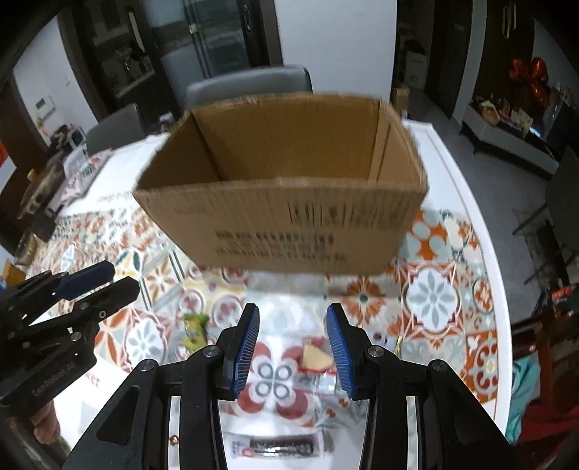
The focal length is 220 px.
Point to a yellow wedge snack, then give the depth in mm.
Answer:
(316, 358), 207 mm

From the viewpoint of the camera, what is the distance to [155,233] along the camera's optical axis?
0.325m

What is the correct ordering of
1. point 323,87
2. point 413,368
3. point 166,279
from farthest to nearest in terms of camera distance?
point 323,87
point 166,279
point 413,368

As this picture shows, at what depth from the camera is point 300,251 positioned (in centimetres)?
20.6

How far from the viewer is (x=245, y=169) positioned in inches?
11.93

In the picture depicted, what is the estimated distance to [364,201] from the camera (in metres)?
0.135

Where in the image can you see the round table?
(485, 224)

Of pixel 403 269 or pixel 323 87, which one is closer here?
pixel 403 269

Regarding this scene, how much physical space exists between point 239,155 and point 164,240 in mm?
177

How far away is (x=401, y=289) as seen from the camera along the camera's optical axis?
241 millimetres

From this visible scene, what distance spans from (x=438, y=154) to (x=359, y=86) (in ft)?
3.035

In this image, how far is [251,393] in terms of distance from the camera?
0.656ft

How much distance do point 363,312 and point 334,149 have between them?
20.0 centimetres

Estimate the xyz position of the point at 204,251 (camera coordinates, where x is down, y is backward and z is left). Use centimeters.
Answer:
(0.3, -22.9, 9.6)

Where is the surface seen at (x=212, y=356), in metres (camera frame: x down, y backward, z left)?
(0.041, -0.075, 0.031)

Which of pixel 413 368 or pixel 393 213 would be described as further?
pixel 393 213

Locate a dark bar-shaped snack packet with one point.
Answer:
[277, 448]

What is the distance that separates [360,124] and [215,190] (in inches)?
7.32

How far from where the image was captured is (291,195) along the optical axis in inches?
5.43

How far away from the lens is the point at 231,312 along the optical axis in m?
0.249
